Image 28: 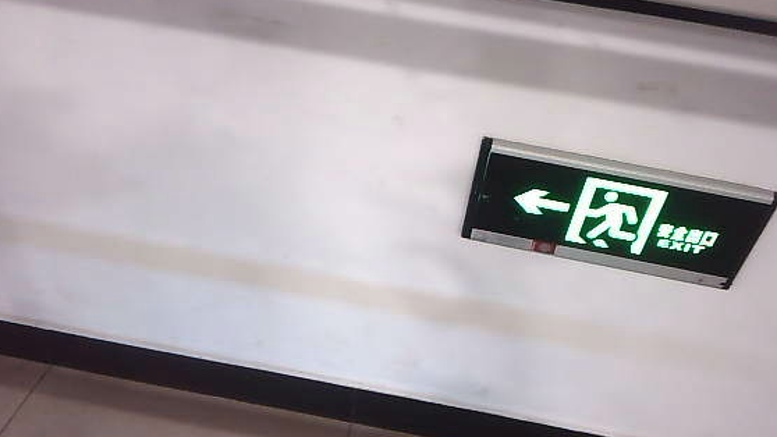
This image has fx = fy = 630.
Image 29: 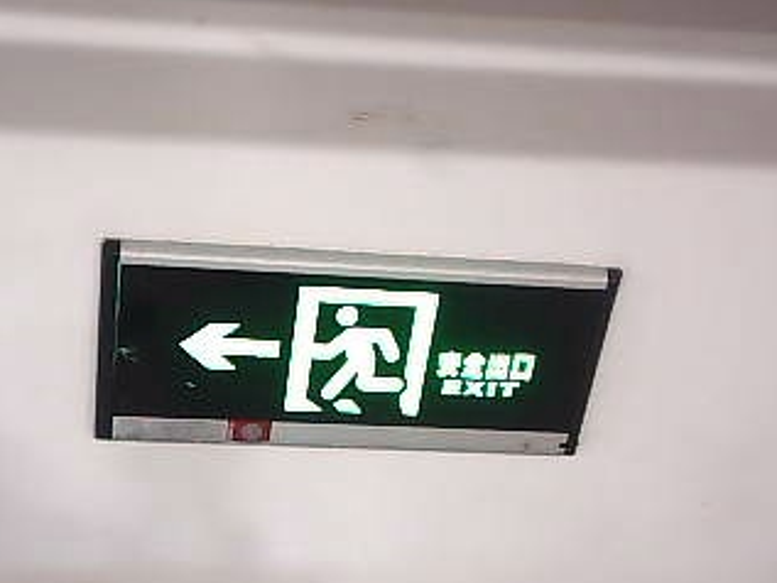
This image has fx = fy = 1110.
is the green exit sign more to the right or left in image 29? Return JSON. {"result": "left"}
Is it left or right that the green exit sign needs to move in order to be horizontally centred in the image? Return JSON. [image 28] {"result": "left"}
